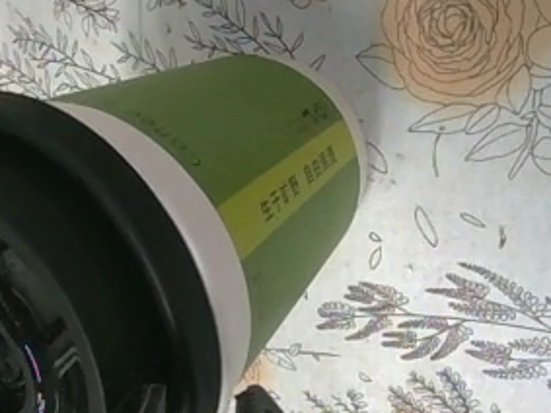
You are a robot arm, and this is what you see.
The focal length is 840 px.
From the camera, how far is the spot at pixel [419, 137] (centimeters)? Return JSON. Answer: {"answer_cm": 24.0}
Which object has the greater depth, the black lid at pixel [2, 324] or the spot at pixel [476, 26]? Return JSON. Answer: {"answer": "spot at pixel [476, 26]"}
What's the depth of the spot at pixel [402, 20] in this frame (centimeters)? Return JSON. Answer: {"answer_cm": 23.2}
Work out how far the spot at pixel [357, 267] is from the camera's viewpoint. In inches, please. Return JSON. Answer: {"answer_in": 10.4}
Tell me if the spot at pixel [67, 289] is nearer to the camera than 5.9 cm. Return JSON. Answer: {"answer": false}
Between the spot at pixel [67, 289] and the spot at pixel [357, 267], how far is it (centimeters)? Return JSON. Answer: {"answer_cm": 14.1}
